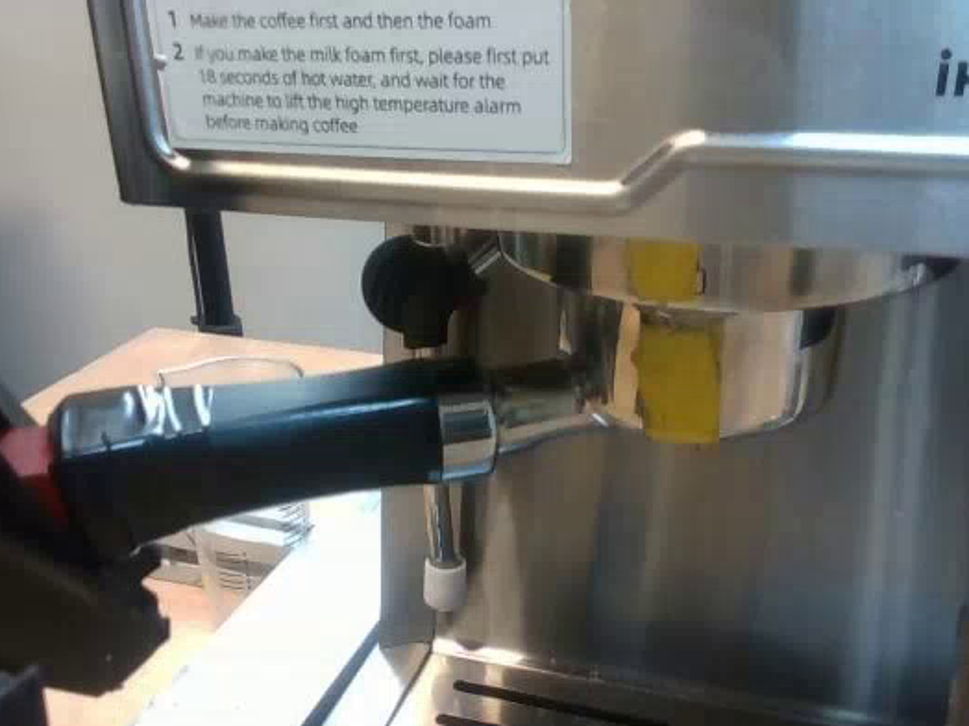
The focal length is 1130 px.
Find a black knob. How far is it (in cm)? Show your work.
Pixel: (413, 287)
Edge pixels: (368, 255), (453, 313)
Apparent size = √((453 - 368)² + (313 - 255)²) = 103 px
Actual size ≈ 2.7 cm
Distance from the camera = focal length · actual size / apparent size = 1130 · 2.7 / 103 = 29.6 cm
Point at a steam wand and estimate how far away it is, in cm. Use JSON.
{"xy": [441, 536], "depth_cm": 33.9}
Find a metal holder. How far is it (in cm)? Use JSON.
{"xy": [709, 379], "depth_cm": 22.4}
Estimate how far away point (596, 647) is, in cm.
34.8
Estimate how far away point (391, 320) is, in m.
0.307
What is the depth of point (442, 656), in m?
0.359
